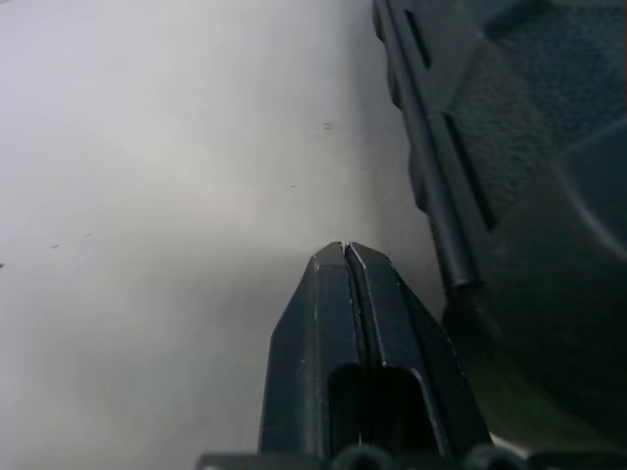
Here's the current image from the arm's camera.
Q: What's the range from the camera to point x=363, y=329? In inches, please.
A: 2.6 inches
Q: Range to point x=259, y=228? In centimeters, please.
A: 11.0 centimeters
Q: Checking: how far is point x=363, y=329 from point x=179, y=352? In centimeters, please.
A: 4.9 centimeters
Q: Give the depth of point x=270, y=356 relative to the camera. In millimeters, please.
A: 63 millimeters
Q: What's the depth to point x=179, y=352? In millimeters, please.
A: 92 millimeters
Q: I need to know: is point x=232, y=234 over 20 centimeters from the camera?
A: no
